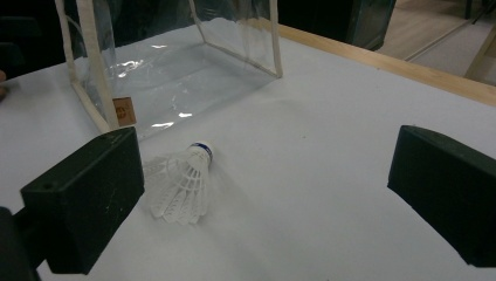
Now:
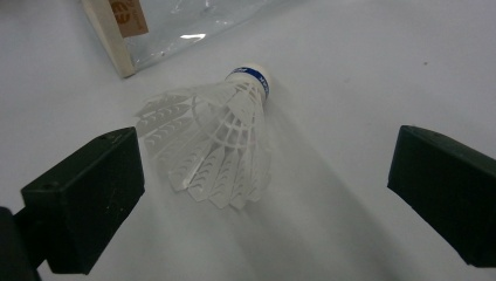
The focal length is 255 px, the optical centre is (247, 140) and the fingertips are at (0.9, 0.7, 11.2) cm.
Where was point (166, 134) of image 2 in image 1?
[151, 182]
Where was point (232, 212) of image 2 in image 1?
[190, 227]
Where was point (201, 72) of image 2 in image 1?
[170, 146]
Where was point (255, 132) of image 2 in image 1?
[204, 180]
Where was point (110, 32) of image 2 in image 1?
[112, 124]
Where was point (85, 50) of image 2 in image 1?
[85, 134]
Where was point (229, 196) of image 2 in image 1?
[189, 218]
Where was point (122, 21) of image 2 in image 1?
[120, 117]
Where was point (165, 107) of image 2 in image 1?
[152, 165]
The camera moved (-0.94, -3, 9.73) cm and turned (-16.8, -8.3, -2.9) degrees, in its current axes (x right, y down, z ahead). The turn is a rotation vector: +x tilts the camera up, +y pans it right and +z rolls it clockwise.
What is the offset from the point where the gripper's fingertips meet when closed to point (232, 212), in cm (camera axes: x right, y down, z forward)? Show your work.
In image 1: (190, 227)
Lens distortion: small
Without the rotation = (190, 227) rotated by (16.8, 8.3, 2.9) degrees = (228, 146)
Shift in y = 146 − 212 = -66 px
Pixels from centre = 146 − 140 = 6 px
Depth = (focal length × move down − pixels from centre × move ahead) / shift = (255 × (-3) − 6 × 9.73) / (-66) = (-765 − 58.38) / (-66) = -823.38 / (-66) = 12.5 cm
Right of the camera = (x − centre x) × depth / focal length = (232 − 247) × 12.5 / 255 = -0.7 cm
Down from the camera = (y − centre y) × depth / focal length = (212 − 140) × 12.5 / 255 = 3.5 cm
Offset = (right, down, depth) − fingertips = (-0.7, 3.5, 12.5) − (0.9, 0.7, 11.2) = (-1.6, 2.8, 1.3) cm
Would the fingertips close on that exact spot? no
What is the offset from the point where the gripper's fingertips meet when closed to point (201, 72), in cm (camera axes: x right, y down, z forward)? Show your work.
In image 1: (170, 146)
Lens distortion: small
Without the rotation = (170, 146) rotated by (16.8, 8.3, 2.9) degrees = (209, 67)
Shift in x = 209 − 201 = 8 px, too small to triangulate
Estimated depth ≈ 18.1 cm
Right of the camera = (x − centre x) × depth / focal length = (201 − 247) × 18.1 / 255 = -3.3 cm
Down from the camera = (y − centre y) × depth / focal length = (72 − 140) × 18.1 / 255 = -4.8 cm
Offset = (right, down, depth) − fingertips = (-3.3, -4.8, 18.1) − (0.9, 0.7, 11.2) = (-4.2, -5.5, 6.9) cm
Would the fingertips close on that exact spot? no
